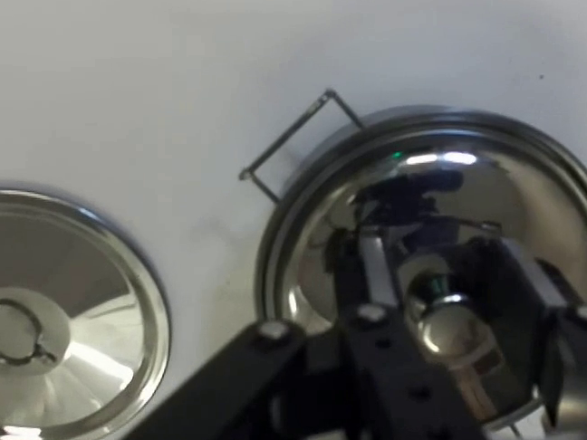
Q: Which is closer: pixel x=105, y=38, the loose steel lid at x=10, y=327?
A: Pixel x=105, y=38
Q: Which is closer: pixel x=553, y=104, the shiny knob at x=453, y=331?
A: The shiny knob at x=453, y=331
Q: Which is closer: pixel x=265, y=329, pixel x=455, y=176?
A: Pixel x=265, y=329
Q: What's the range from the camera to pixel x=337, y=81? [inches]
A: Roughly 7.9 inches
Q: How far do you reckon the loose steel lid at x=10, y=327 is from the shiny knob at x=453, y=331? [inches]
A: Roughly 5.9 inches
Q: Measure the straight-line distance from pixel x=337, y=81 to pixel x=553, y=104. [inches]
A: Roughly 2.7 inches
Q: Please tell me the depth of pixel x=255, y=22 as seen from the camera. [inches]
A: Roughly 7.7 inches
